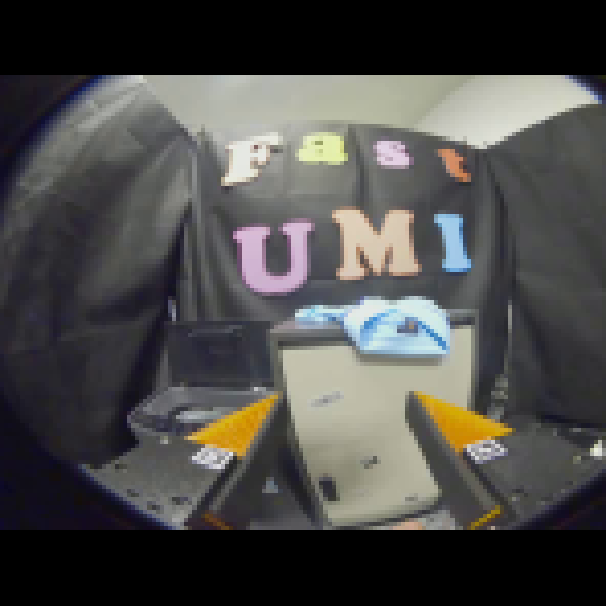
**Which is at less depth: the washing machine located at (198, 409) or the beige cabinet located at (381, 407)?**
the beige cabinet

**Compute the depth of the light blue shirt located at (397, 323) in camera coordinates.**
0.33 m

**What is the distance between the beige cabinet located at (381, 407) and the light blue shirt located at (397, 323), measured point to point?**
0.17 m

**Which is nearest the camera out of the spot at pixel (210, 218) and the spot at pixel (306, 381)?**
the spot at pixel (306, 381)

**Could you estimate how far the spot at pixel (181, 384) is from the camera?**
0.63 m

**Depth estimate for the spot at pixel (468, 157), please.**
0.85 m

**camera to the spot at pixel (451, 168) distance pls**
0.84 m

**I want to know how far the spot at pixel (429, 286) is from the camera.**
0.84 m

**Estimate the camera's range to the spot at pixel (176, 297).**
0.84 m

